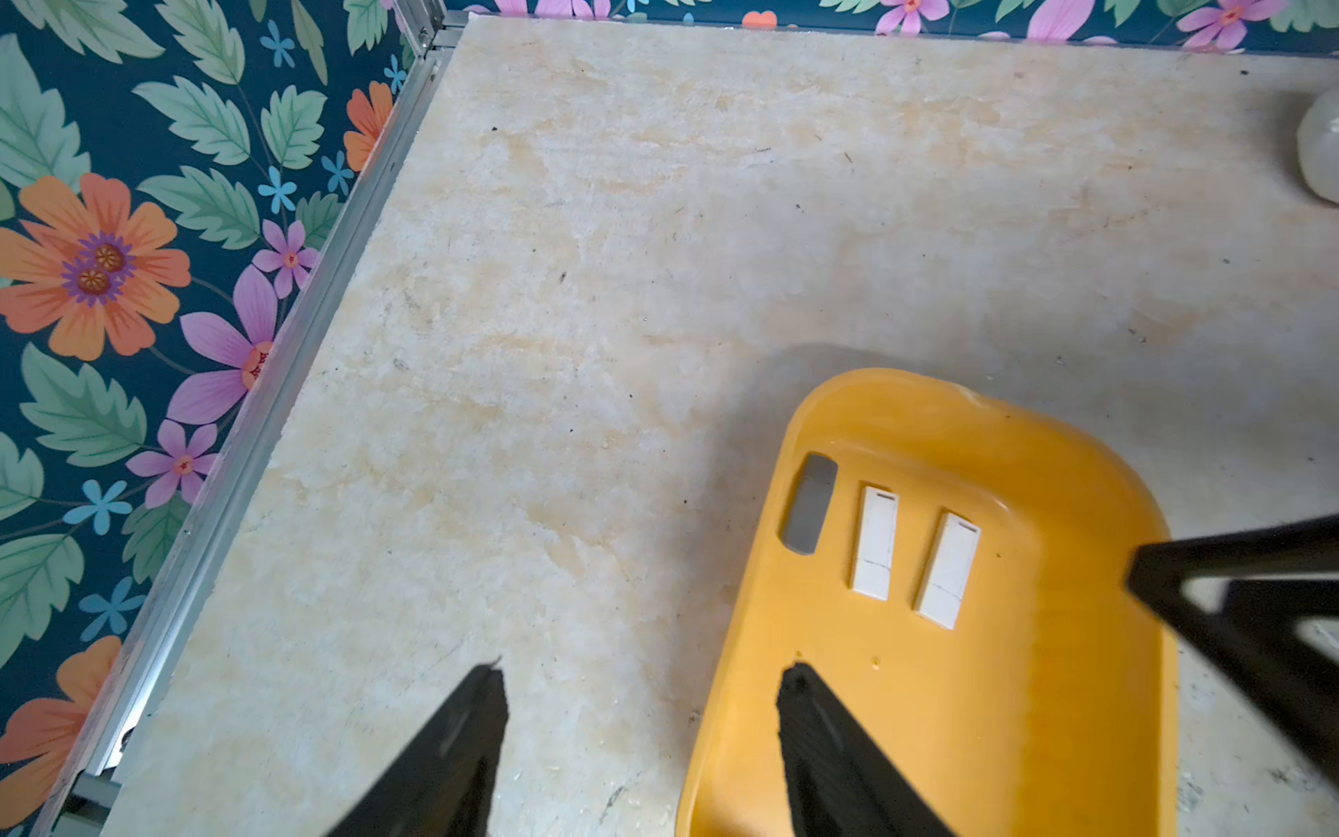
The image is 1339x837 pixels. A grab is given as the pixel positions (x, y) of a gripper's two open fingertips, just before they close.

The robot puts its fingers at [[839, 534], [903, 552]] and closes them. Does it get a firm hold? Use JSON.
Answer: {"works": true}

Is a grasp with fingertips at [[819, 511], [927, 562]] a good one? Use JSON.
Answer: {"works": false, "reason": "blocked"}

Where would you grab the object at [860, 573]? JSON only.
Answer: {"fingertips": [[834, 532], [909, 555]]}

